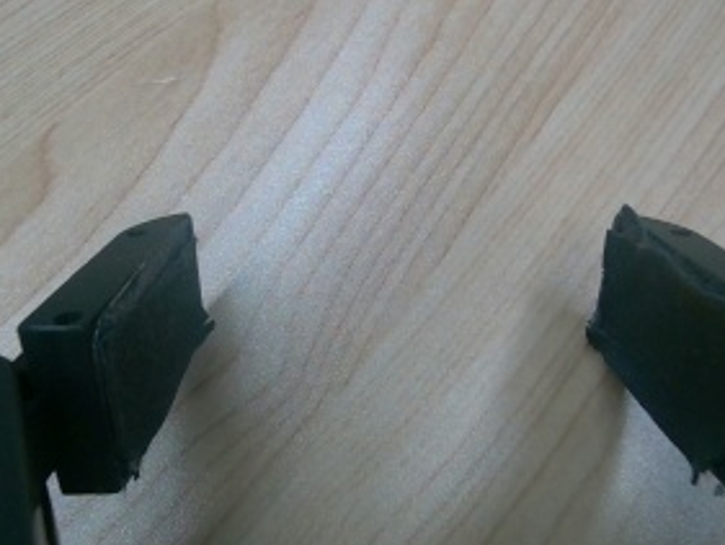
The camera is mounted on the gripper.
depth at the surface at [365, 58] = 13 cm
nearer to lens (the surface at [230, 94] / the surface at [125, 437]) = the surface at [125, 437]
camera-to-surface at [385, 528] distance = 9 cm
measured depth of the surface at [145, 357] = 7 cm
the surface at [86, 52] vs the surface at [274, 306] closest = the surface at [274, 306]
